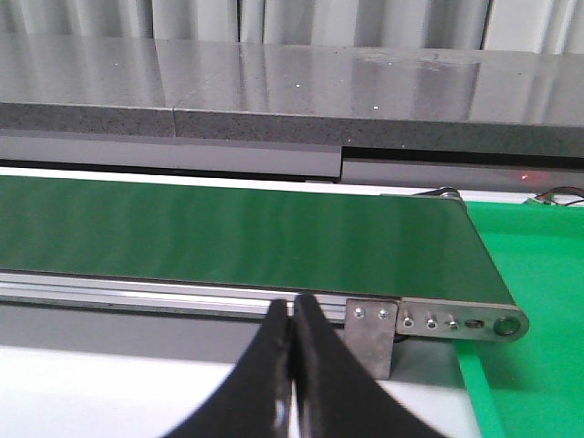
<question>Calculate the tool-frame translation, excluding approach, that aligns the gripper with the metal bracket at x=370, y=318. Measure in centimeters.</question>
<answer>right 5.0; down 10.3</answer>
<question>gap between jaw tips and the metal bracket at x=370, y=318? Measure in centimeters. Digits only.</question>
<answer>19.5</answer>
